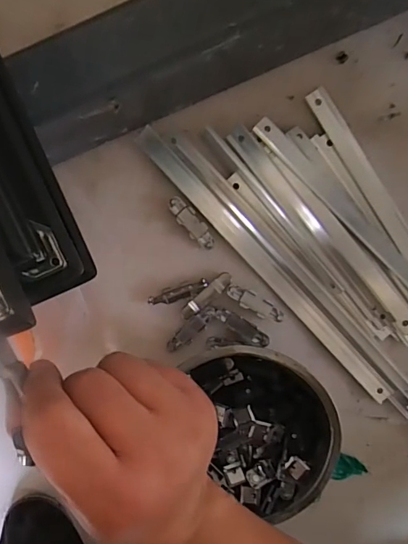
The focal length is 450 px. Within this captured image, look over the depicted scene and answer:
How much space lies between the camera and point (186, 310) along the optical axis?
0.445 metres

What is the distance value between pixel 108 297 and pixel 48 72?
0.647 ft

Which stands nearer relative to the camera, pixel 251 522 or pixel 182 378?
pixel 182 378

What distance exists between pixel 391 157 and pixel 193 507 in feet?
1.252

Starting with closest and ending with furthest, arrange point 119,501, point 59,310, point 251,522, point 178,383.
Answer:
point 119,501 → point 178,383 → point 251,522 → point 59,310

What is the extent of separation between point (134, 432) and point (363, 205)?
35.8 centimetres

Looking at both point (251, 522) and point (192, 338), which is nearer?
point (251, 522)

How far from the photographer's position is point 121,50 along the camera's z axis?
346mm

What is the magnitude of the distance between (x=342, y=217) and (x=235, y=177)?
10.9 centimetres

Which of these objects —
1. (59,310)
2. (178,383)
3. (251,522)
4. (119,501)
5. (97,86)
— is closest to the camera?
(119,501)

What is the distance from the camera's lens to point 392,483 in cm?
47.8

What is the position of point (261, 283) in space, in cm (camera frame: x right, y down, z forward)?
(5.4, 1.3, 44.0)

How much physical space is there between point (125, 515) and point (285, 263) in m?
0.318

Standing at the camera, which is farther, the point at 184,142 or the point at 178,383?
the point at 184,142

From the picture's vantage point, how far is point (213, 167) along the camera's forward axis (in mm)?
442

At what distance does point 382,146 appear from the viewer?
1.512ft

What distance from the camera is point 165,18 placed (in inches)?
13.73

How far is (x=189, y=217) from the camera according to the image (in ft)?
1.446

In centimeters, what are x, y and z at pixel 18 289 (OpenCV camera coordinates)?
(-8.9, 0.9, 21.0)

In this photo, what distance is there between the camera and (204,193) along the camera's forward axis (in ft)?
1.459

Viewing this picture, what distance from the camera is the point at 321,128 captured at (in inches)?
17.67

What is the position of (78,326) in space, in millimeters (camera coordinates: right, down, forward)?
(-125, 54, 434)

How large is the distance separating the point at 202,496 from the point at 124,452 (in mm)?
83
